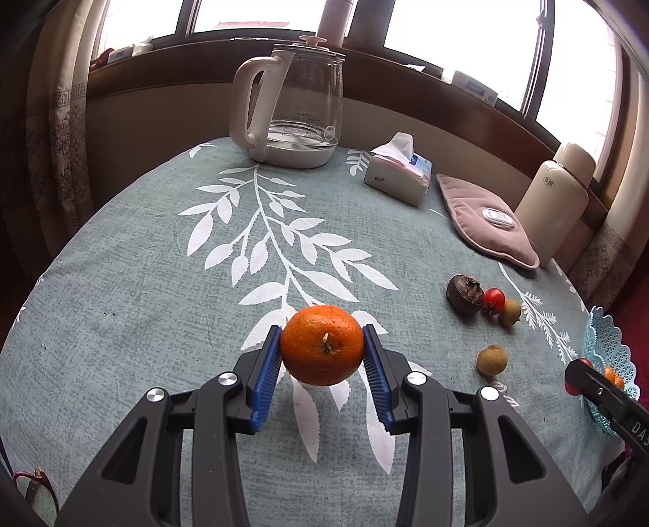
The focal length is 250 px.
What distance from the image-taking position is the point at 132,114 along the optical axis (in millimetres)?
448

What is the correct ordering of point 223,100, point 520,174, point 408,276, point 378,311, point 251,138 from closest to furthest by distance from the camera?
point 378,311, point 408,276, point 251,138, point 223,100, point 520,174

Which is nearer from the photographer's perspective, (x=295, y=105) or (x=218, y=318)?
(x=218, y=318)

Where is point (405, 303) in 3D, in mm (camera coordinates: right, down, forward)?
(70, 30, 201)

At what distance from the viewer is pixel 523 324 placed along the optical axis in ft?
0.693

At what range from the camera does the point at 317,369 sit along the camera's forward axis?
101 mm

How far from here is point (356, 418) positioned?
125 mm

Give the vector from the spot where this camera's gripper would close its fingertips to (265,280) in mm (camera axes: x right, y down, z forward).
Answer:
(-42, -25, 53)

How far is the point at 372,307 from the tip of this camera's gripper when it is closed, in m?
0.069

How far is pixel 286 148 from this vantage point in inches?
12.98

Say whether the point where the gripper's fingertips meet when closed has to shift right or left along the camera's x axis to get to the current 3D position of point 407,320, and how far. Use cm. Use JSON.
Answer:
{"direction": "right", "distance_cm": 6.8}

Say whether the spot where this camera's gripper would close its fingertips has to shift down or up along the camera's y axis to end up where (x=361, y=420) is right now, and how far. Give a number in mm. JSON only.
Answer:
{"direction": "down", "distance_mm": 54}

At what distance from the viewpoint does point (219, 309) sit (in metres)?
0.155

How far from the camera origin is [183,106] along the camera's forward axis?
456 mm

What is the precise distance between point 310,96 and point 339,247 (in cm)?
25.0

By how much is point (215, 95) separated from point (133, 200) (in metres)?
0.420

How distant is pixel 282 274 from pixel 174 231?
106mm

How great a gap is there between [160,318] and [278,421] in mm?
99

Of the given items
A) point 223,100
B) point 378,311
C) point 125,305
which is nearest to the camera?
point 125,305

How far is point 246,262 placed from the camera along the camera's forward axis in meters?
0.190

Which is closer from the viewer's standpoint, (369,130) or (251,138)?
(251,138)

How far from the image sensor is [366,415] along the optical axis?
0.416 ft

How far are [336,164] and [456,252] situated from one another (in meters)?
0.241

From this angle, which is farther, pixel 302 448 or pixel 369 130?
pixel 369 130

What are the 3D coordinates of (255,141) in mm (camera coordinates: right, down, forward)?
(-93, -178, 311)

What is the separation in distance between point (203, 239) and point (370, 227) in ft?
0.550

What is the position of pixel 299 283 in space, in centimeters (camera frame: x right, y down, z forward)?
(-1.7, 1.2, 19.1)
